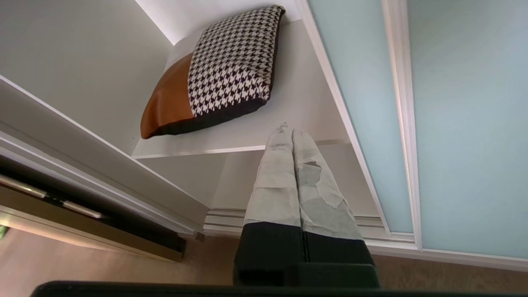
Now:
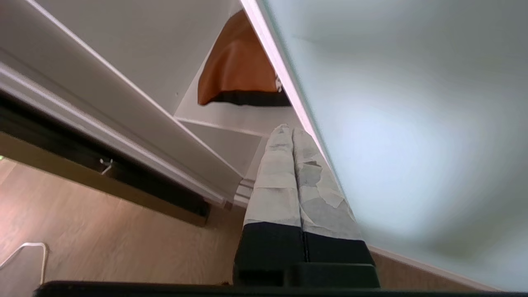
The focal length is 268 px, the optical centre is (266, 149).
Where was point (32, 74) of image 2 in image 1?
[14, 132]
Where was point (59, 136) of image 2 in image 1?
[39, 186]
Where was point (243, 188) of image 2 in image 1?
[211, 217]
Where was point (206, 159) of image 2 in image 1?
[168, 191]
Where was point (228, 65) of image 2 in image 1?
[159, 106]
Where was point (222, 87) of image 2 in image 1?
[159, 123]
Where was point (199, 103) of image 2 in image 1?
[143, 137]
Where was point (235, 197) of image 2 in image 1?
[204, 227]
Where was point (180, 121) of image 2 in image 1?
[137, 159]
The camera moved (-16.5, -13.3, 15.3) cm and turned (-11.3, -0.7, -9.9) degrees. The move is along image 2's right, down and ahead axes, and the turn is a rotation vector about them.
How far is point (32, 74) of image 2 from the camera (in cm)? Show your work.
Match in image 1: (14, 132)
Lens distortion: small
With the camera's turn undone = (14, 132) rotated by (11.3, 0.7, 9.9) degrees = (19, 33)
Shift in y = 33 - 74 = -41 px
Pixels from centre = 33 - 149 = -116 px
Depth = (focal length · move down - pixels from centre · move ahead) / shift = (268 · (-13.3) - (-116) · 15.3) / (-41) = (-3564.4 - (-1774.8)) / (-41) = -1789.6 / (-41) = 43.6 cm
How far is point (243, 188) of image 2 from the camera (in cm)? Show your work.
Match in image 1: (211, 217)
Lens distortion: small
With the camera's turn undone = (211, 217) rotated by (11.3, 0.7, 9.9) degrees = (210, 153)
Shift in y = 153 - 188 = -35 px
Pixels from centre = 153 - 149 = 4 px
Depth = (focal length · move down - pixels from centre · move ahead) / shift = (268 · (-13.3) - 4 · 15.3) / (-35) = (-3564.4 - 61.2) / (-35) = -3625.6 / (-35) = 103.6 cm
